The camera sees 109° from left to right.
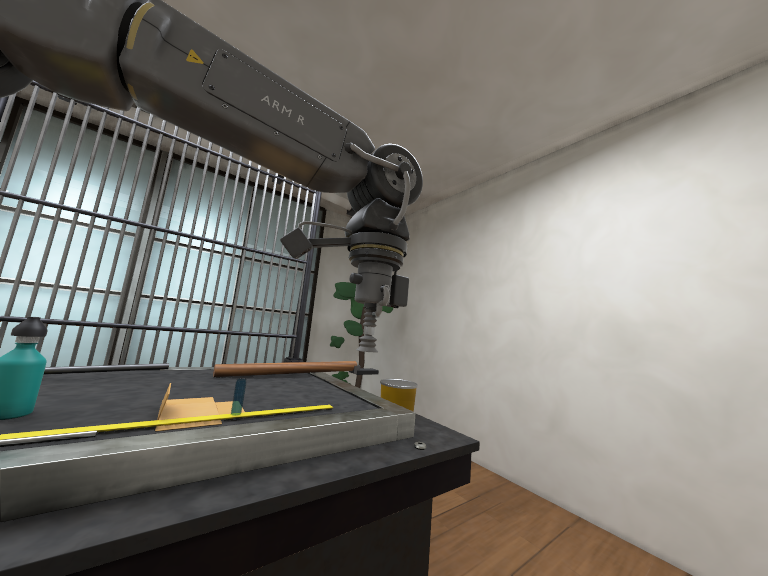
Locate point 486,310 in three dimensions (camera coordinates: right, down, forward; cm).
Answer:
(107.4, 23.6, 284.3)

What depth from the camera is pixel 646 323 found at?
1.85 metres

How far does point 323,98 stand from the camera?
219.6cm

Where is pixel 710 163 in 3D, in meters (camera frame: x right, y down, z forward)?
(2.087, -0.796, 1.734)

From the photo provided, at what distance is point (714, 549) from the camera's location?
4.869 feet

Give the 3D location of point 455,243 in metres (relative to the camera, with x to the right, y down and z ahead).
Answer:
(0.879, -0.547, 3.337)

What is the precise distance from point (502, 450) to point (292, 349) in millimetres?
2110

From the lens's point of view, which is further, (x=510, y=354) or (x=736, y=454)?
(x=510, y=354)

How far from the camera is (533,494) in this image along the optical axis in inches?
86.70

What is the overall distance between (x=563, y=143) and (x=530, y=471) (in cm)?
286.3

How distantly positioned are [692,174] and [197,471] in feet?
9.66

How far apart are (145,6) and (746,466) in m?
2.71

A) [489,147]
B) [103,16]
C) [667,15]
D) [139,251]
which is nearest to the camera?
[103,16]

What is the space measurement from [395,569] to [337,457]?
433mm

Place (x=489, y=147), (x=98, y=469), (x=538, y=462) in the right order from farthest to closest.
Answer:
(x=489, y=147) > (x=538, y=462) > (x=98, y=469)

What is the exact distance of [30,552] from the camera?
37.6 cm

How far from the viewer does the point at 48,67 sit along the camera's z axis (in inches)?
7.43

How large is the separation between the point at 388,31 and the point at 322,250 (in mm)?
2899

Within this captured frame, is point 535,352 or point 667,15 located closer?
point 667,15

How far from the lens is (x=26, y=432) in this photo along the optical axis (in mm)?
526

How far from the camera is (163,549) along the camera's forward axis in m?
0.45

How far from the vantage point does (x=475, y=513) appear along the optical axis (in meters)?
1.89

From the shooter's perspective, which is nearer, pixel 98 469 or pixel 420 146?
pixel 98 469
